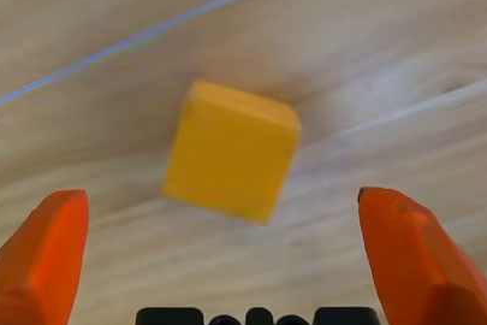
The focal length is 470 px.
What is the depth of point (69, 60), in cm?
19.6
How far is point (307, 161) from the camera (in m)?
0.203
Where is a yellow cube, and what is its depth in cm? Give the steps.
Position in the image: (236, 137)
Endpoints: (177, 137), (288, 167)
Apparent size = √((288 - 177)² + (167 - 137)²) = 115 px
Real size ≈ 4.0 cm
Depth = focal length × real size / apparent size = 470 × 4.0 / 115 = 16.3 cm
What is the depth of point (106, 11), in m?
0.187
